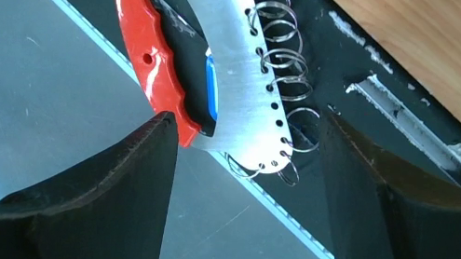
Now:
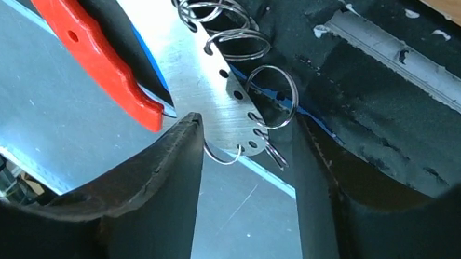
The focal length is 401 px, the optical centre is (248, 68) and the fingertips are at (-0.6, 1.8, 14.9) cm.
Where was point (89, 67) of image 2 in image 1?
[148, 85]
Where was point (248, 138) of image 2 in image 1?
[272, 158]
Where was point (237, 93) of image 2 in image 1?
[279, 121]
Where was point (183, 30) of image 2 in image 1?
[256, 70]
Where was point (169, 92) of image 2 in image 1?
[218, 115]
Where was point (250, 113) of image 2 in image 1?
[283, 137]
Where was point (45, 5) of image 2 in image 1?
[134, 31]
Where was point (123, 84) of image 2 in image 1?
[176, 103]
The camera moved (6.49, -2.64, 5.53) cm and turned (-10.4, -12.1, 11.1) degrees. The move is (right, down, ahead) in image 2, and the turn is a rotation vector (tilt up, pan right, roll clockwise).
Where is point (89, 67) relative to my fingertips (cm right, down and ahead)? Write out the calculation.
Same point in image 1: (148, 85)
Lens distortion: small
Without the rotation = (148, 85) rotated by (10.4, 12.1, -11.1) degrees = (232, 23)
Parallax in x = 232 - 89 = 143 px
Pixels from centre = 232 - 248 = -16 px
Depth = (focal length * move right - pixels from centre * move ahead) / parallax = (401 * 6.49 - (-16) * 5.53) / 143 = (2602.49 - (-88.48)) / 143 = 2690.97 / 143 = 18.8 cm
Right of the camera = (x - centre x) * depth / focal length = (89 - 248) * 18.8 / 401 = -7.5 cm
Down from the camera = (y - centre y) * depth / focal length = (67 - 68) * 18.8 / 401 = 0.0 cm
Offset = (right, down, depth) - fingertips = (-7.5, 0.0, 18.8) - (-0.6, 1.8, 14.9) = (-6.9, -1.8, 3.9) cm
Is that point where the fingertips would close? no
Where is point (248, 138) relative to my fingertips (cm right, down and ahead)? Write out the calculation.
Same point in image 1: (272, 158)
Lens distortion: small
Without the rotation = (272, 158) rotated by (10.4, 12.1, -11.1) degrees = (368, 71)
Parallax in x = 368 - 248 = 120 px
Pixels from centre = 368 - 248 = 120 px
Depth = (focal length * move right - pixels from centre * move ahead) / parallax = (401 * 6.49 - 120 * 5.53) / 120 = (2602.49 - 663.6) / 120 = 1938.89 / 120 = 16.2 cm
Right of the camera = (x - centre x) * depth / focal length = (248 - 248) * 16.2 / 401 = 0.0 cm
Down from the camera = (y - centre y) * depth / focal length = (138 - 68) * 16.2 / 401 = 2.8 cm
Offset = (right, down, depth) - fingertips = (0.0, 2.8, 16.2) - (-0.6, 1.8, 14.9) = (0.6, 1.0, 1.3) cm
Is that point where the fingertips would close? maybe
